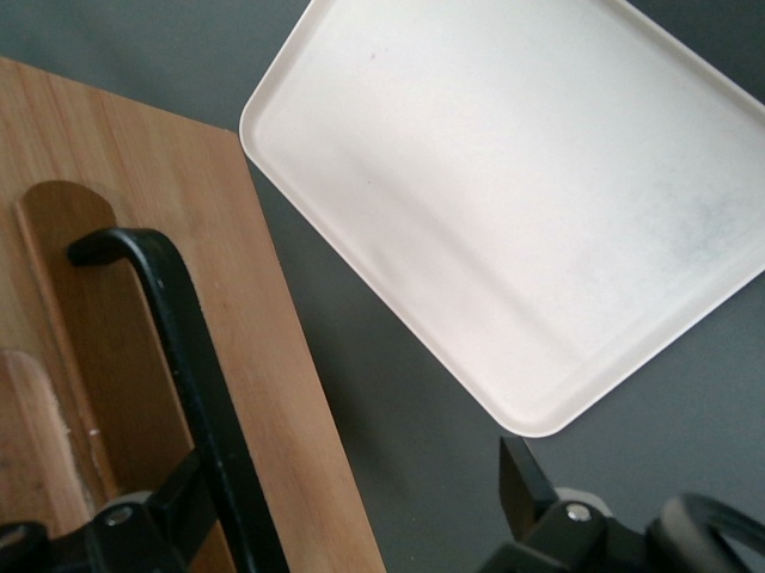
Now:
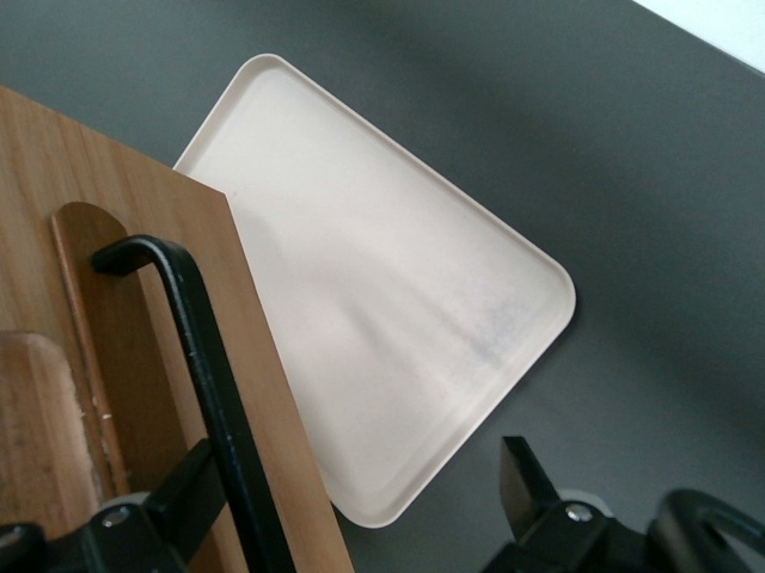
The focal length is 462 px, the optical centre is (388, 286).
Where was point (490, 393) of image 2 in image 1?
[688, 304]
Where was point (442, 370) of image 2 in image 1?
[629, 275]
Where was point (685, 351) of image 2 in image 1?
out of view
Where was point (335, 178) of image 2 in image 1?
[507, 35]
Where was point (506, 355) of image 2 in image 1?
[716, 261]
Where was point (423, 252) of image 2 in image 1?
[620, 132]
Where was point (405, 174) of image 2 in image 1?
[606, 29]
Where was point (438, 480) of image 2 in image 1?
[607, 394]
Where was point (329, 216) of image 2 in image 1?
[495, 85]
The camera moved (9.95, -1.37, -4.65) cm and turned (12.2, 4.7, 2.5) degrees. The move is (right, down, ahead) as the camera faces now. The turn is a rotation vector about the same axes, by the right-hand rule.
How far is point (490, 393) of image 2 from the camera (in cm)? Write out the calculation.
Match in image 1: (688, 304)
Lens distortion: small
With the camera's turn undone = (688, 304) rotated by (-12.2, -4.7, -2.5) degrees = (647, 389)
Parallax in x = 647 - 490 = 157 px
Pixels from centre = 647 - 388 = 259 px
Depth = (focal length · move right - pixels from centre · move ahead) / parallax = (462 · 9.95 - 259 · (-4.65)) / 157 = (4596.9 - (-1204.35)) / 157 = 5801.25 / 157 = 37.0 cm
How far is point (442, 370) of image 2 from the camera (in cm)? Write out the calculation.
Match in image 1: (629, 275)
Lens distortion: small
With the camera's turn undone = (629, 275) rotated by (-12.2, -4.7, -2.5) degrees = (587, 363)
Parallax in x = 587 - 442 = 145 px
Pixels from centre = 587 - 388 = 199 px
Depth = (focal length · move right - pixels from centre · move ahead) / parallax = (462 · 9.95 - 199 · (-4.65)) / 145 = (4596.9 - (-925.35)) / 145 = 5522.25 / 145 = 38.1 cm
